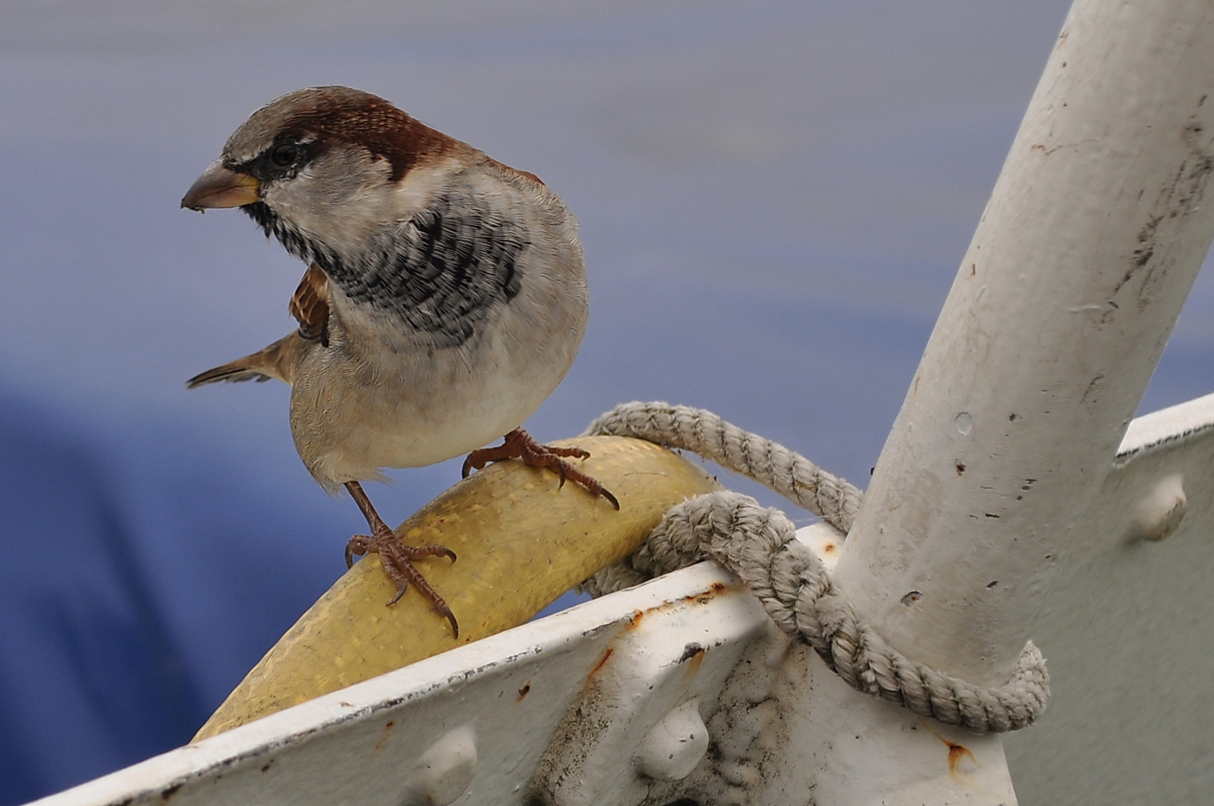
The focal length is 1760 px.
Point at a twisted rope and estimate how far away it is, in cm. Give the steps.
Position in the image: (798, 567)
Edge pixels: (601, 418), (1020, 728)
Apparent span = √((1020 - 601)² + (728 - 418)²) = 521 px
True span ≈ 11.2 cm
Depth = focal length · true span / apparent span = 1760 · 11.2 / 521 = 37.8 cm
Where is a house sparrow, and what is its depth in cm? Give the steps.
Position in the image: (405, 295)
Edge pixels: (322, 91), (458, 635)
Apparent span = √((458 - 322)² + (635 - 91)²) = 561 px
True span ≈ 12.5 cm
Depth = focal length · true span / apparent span = 1760 · 12.5 / 561 = 39.2 cm
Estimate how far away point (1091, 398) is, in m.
0.326
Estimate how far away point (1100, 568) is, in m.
0.434
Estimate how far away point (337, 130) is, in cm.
38.2
